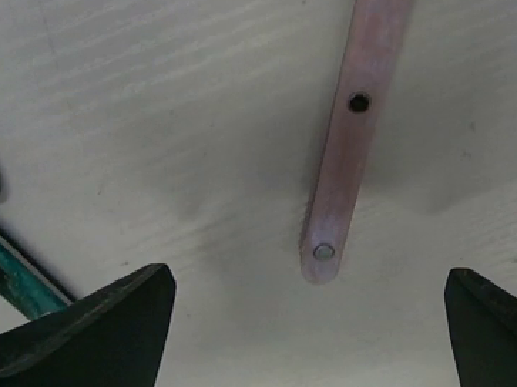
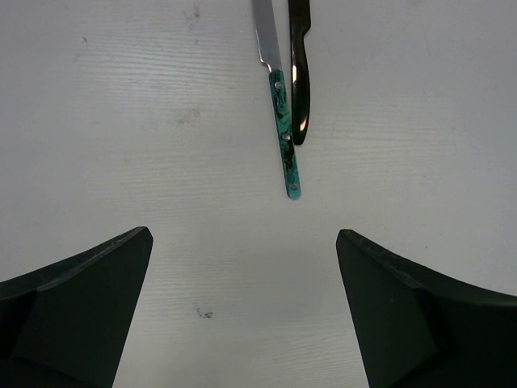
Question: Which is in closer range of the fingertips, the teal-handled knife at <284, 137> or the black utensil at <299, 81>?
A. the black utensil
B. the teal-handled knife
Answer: B

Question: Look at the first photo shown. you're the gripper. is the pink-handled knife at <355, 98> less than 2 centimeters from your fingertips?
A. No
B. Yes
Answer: A

